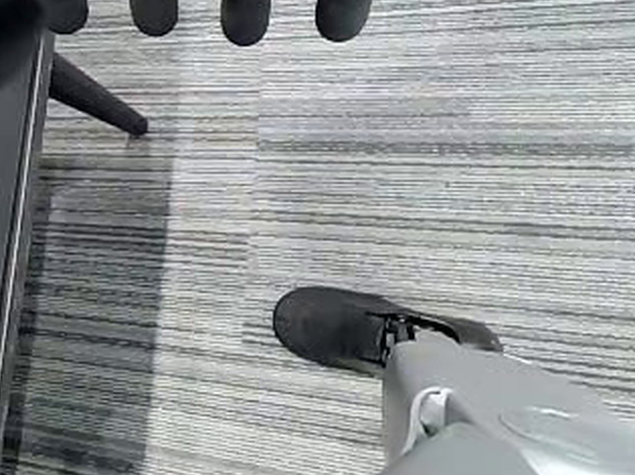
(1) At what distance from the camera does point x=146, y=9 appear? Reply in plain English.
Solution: It's roughly 6.5 inches from the lens.
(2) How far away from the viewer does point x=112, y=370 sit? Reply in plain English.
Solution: It's 24.7 inches away.
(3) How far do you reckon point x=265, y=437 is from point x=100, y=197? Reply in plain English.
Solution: I'd say 11.3 inches.
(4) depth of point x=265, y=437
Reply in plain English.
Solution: About 23.6 inches.
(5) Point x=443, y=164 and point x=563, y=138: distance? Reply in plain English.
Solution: Around 3.8 inches, point to point.
